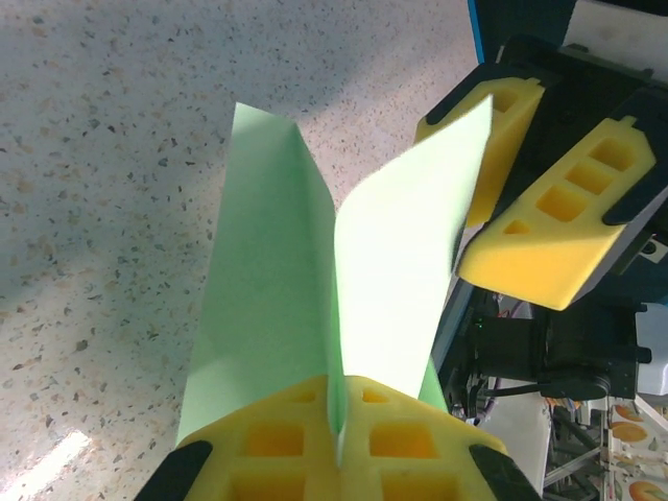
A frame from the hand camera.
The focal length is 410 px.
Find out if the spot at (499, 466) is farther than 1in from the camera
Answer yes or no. Yes
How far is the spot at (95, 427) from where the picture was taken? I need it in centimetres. Around 13.2cm
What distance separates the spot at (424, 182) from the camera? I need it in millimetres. Around 94mm
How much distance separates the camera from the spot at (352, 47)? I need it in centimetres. Around 27.0cm
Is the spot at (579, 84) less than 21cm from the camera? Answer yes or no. Yes
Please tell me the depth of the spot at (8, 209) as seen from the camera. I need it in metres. Around 0.115m
